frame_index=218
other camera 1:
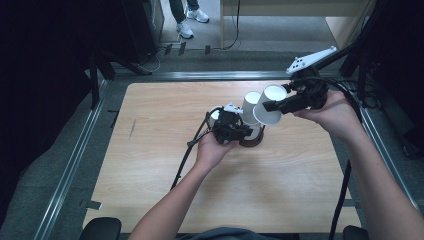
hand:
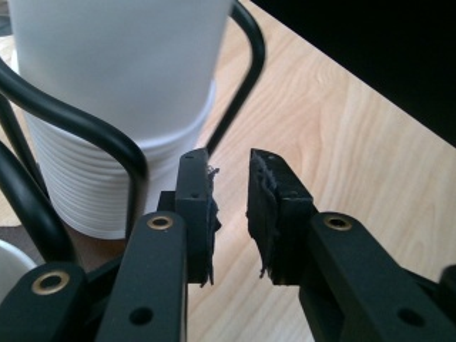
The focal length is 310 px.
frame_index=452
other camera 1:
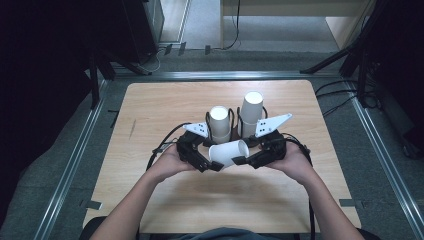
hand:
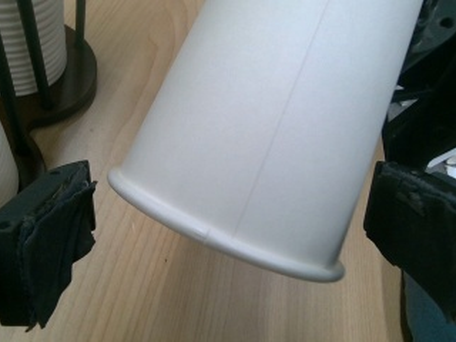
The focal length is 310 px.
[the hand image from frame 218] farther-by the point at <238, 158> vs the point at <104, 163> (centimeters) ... 14.5
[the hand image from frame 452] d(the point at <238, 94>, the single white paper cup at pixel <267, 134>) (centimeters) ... 1.0
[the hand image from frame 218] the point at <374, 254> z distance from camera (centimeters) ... 6.3
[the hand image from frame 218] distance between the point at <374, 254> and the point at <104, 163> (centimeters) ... 8.7
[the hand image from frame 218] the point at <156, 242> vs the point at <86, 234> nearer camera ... point at <156, 242>
